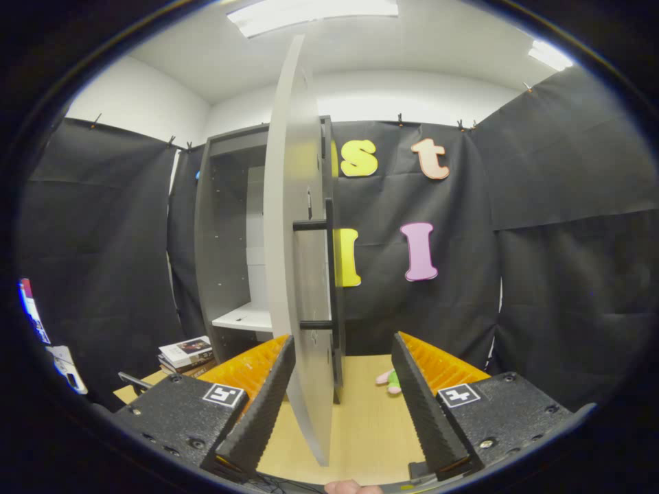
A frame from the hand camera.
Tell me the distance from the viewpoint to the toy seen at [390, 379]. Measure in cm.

60.3

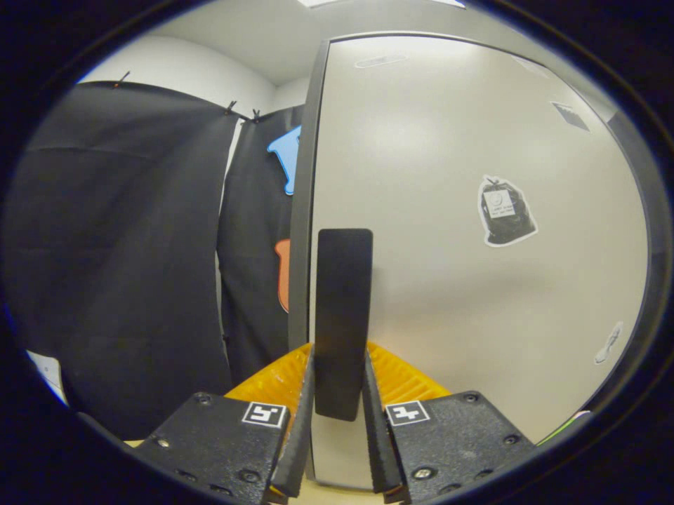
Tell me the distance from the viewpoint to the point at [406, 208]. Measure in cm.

13.3

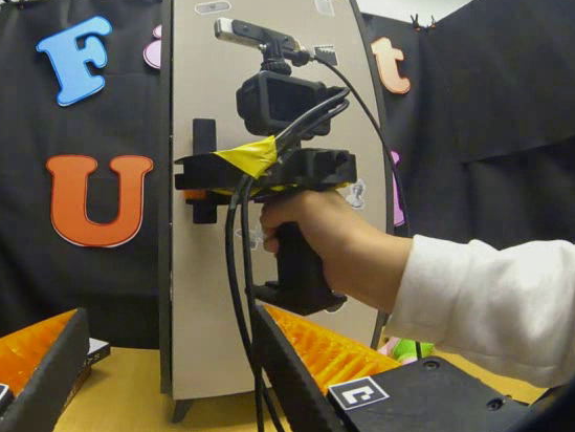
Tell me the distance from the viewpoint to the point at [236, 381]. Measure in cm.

47.9

